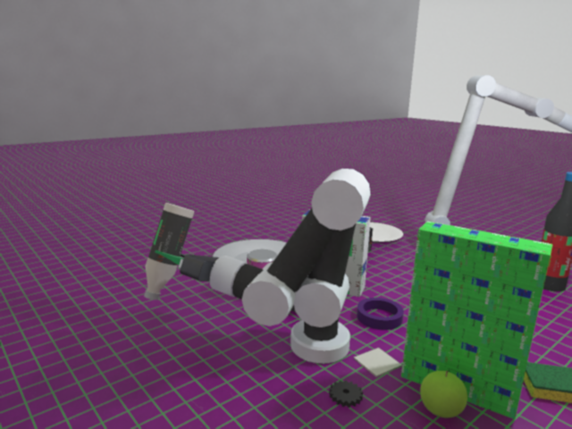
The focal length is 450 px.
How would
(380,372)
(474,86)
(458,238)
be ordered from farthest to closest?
(474,86)
(380,372)
(458,238)

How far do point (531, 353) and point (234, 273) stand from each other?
0.605m

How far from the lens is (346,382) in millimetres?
771

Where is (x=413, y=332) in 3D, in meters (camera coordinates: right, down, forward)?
(0.219, 0.202, 0.766)

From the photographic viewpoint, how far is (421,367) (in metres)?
0.774

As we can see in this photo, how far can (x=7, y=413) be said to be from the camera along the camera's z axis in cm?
69.5

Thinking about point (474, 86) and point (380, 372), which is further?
point (474, 86)

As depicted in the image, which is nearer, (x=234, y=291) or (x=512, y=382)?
(x=512, y=382)

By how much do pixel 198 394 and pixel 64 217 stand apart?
3.742 feet

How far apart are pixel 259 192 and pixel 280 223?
1.493ft

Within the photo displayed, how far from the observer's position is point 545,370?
788 mm

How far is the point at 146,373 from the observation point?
79.6 centimetres

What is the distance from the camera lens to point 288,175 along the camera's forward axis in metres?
2.397

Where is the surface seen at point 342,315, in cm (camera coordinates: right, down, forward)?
(12.8, 22.7, 100.5)

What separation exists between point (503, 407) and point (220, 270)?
530mm

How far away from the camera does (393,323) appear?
94.9 centimetres

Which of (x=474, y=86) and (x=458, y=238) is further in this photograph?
(x=474, y=86)

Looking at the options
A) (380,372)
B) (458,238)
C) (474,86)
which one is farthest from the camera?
(474,86)

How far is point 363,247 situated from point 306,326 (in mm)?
280

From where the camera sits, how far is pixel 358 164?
9.070 feet

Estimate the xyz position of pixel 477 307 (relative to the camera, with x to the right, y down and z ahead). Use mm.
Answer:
(299, 144, 695)

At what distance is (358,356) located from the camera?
0.852 m

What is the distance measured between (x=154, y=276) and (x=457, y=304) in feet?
1.880
